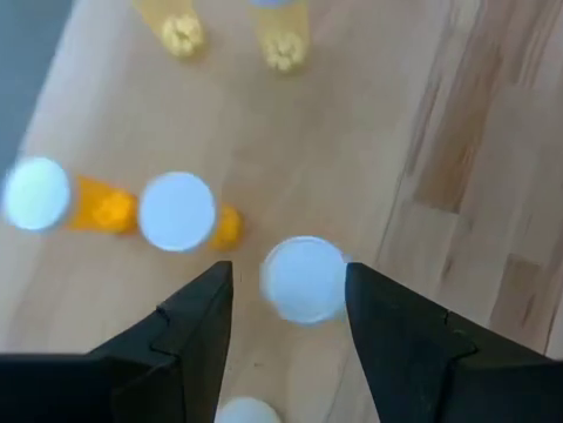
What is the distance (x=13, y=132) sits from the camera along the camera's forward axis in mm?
1204

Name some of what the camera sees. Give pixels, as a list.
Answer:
- white cap (305, 279)

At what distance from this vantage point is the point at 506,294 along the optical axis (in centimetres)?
30.8

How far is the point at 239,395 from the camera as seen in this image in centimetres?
17.6

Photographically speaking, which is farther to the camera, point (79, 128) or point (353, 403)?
point (79, 128)

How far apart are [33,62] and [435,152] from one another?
139.0 centimetres

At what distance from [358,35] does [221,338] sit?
0.163 metres

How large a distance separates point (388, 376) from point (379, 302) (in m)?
0.015

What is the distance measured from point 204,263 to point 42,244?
9.0cm

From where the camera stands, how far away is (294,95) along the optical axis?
0.619 ft

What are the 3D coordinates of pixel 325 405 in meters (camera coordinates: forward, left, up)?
(0.173, -0.020, -0.088)

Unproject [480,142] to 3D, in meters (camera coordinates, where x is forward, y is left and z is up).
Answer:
(0.321, -0.163, 0.057)

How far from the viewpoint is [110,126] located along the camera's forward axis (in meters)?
0.197

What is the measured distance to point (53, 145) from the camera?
0.200m

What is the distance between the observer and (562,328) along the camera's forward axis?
0.302m

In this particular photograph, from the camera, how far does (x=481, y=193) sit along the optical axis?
317 millimetres

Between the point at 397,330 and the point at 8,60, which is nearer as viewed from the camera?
the point at 397,330

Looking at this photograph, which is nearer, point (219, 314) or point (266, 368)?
point (219, 314)
